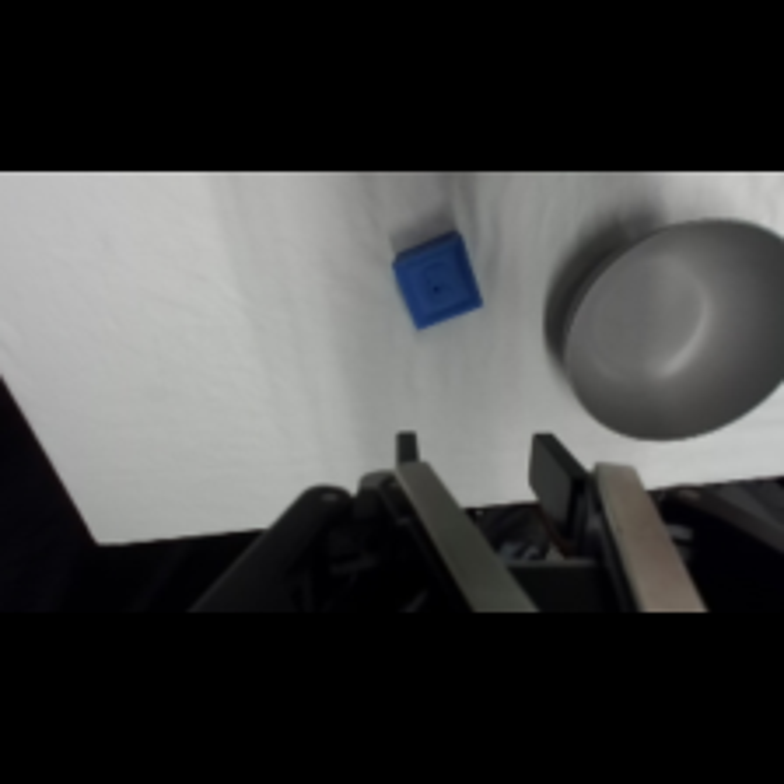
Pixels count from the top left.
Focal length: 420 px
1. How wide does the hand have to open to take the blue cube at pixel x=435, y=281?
0.056 m
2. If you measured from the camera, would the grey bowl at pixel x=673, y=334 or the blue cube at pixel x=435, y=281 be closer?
the blue cube
